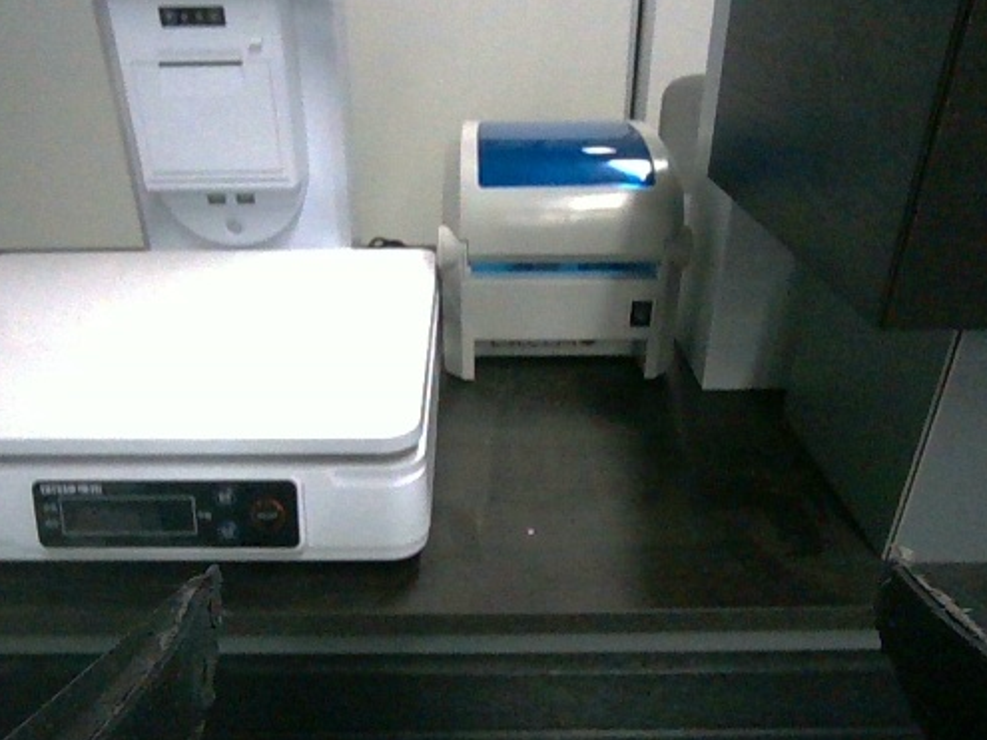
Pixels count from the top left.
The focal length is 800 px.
Input: The black checkout at (611, 481) sideways from the fingers: how far?
[A] 8 centimeters to the left
[B] 8 centimeters to the right
Output: [B]
Input: How much farther forward along the approach axis is the black checkout at (611, 481) than the fingertips?
[A] 73 centimeters
[B] 34 centimeters
[C] 16 centimeters
Output: [B]
